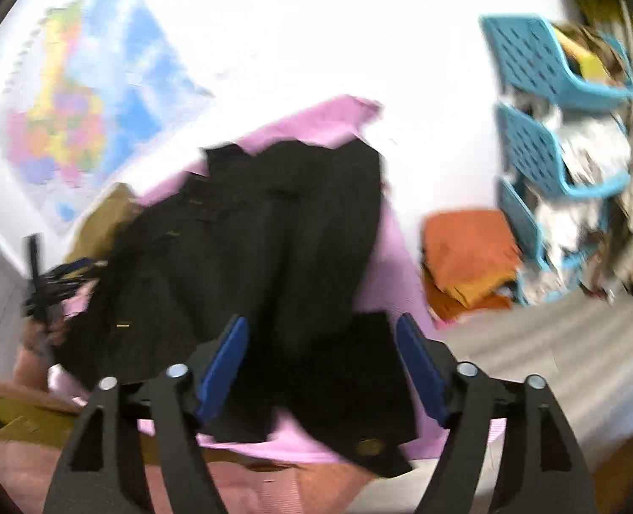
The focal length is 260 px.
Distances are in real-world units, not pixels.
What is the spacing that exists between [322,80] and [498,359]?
0.796 m

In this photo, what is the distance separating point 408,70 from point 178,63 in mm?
451

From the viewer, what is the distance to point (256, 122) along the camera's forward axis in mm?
484

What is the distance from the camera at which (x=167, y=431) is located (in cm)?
4.7

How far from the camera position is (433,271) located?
25.45 inches

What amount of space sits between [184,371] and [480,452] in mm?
86

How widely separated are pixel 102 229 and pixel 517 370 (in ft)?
3.601

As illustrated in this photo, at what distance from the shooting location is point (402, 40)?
1.121 ft

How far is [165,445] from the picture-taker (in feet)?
0.140

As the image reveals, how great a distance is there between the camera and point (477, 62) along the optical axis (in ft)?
1.099

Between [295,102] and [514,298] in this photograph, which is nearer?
[295,102]

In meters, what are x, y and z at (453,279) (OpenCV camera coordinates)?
(0.357, 0.058, 0.619)

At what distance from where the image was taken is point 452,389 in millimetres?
65

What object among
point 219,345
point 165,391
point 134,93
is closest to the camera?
point 165,391

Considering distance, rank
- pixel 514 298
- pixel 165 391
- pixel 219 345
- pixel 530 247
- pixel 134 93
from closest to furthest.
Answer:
pixel 165 391
pixel 219 345
pixel 134 93
pixel 530 247
pixel 514 298

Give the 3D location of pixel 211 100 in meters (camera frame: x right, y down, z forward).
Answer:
(-0.214, -0.319, 0.437)

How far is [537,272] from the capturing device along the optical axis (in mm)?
507

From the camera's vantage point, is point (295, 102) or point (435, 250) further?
point (435, 250)

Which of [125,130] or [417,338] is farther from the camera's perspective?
[125,130]

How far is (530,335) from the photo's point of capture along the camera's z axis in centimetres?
54.3

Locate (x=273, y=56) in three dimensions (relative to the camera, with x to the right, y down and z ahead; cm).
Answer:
(-8.2, -38.2, 39.0)

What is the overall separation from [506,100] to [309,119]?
1.402 feet

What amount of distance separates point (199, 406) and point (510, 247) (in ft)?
2.372
